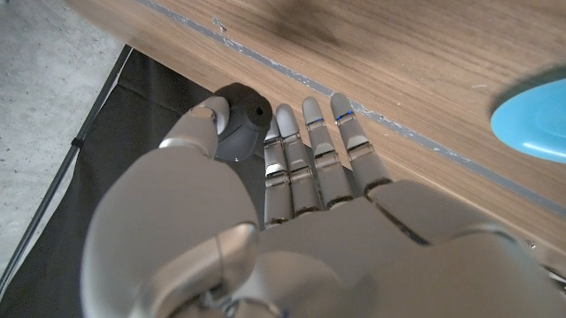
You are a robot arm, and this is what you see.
How far is point (354, 23) from me, looking through this camera?
(A) 168 mm
(B) 250 mm
A
camera to point (299, 102) distance pls
(A) 341 mm
(B) 215 mm
(C) 135 mm
(D) 85 mm
A
How far is point (253, 186) to point (299, 102)?
(A) 514 mm
(B) 274 mm
B
Estimate the true distance between point (46, 63) and point (259, 168).
(A) 1010 mm
(B) 703 mm
B
Find out if point (259, 168) is farther than 200 mm from the camera
(A) No
(B) Yes
B
Which is closer to the camera if you compare point (491, 13) and point (365, 93)?
(A) point (491, 13)
(B) point (365, 93)
A
